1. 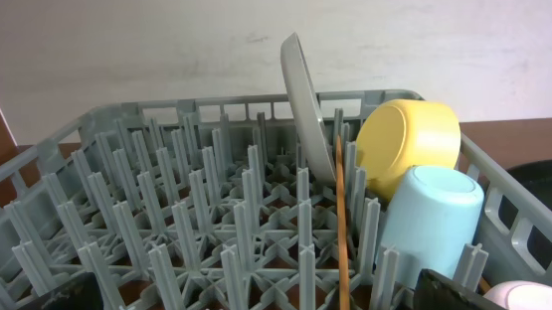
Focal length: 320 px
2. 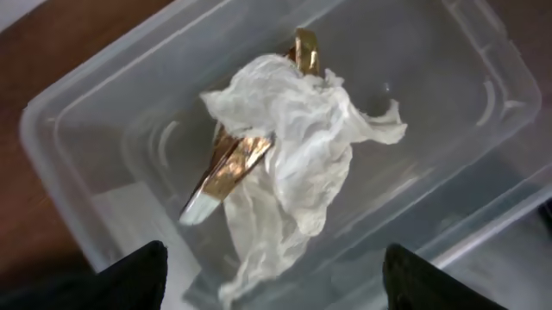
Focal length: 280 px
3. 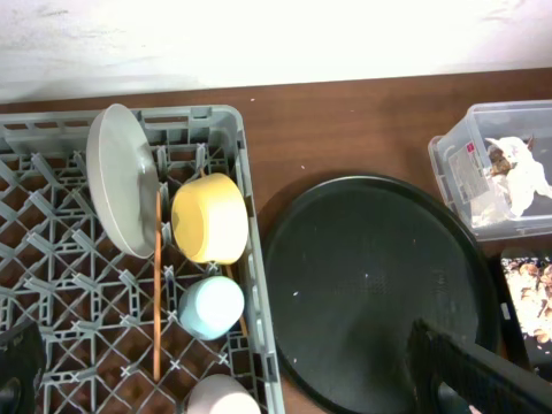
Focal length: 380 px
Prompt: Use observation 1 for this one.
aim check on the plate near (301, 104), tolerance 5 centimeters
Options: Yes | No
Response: Yes

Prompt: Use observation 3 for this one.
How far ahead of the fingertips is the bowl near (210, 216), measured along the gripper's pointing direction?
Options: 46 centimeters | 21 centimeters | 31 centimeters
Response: 31 centimeters

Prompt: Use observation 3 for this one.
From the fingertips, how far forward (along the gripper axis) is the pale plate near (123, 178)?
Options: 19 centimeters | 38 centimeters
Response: 38 centimeters

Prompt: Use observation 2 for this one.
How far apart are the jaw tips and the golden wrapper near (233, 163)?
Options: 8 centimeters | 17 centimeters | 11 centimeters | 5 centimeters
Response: 11 centimeters

